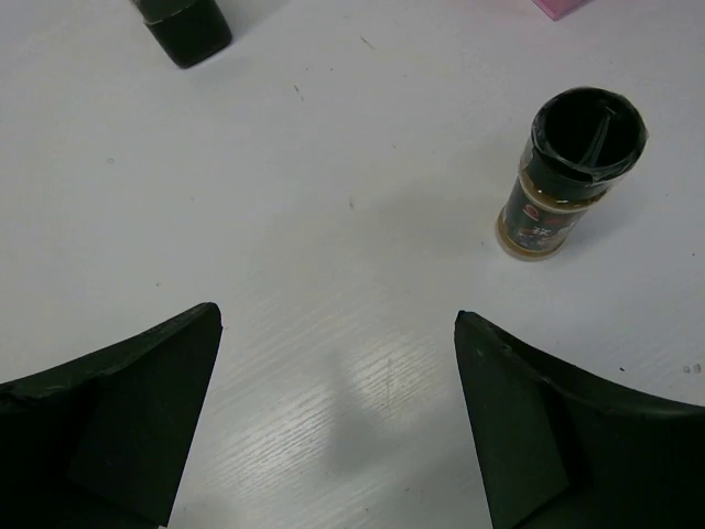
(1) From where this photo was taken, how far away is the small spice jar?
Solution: 167 millimeters
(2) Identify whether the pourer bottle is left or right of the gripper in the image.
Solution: left
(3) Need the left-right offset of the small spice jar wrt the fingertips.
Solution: 87 millimeters to the right
